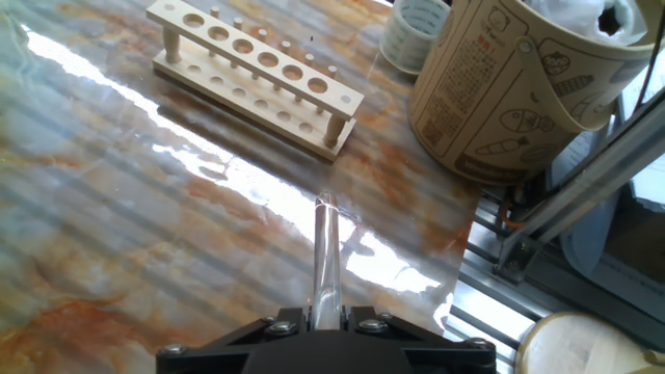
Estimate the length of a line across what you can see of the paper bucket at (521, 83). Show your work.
Real size ≈ 21.8 cm
Edge pixels: (414, 92), (620, 92)
Size in pixels = 620 - 414 = 206 px
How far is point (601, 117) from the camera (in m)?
0.49
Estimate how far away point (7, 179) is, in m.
0.43
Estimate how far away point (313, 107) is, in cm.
55.4
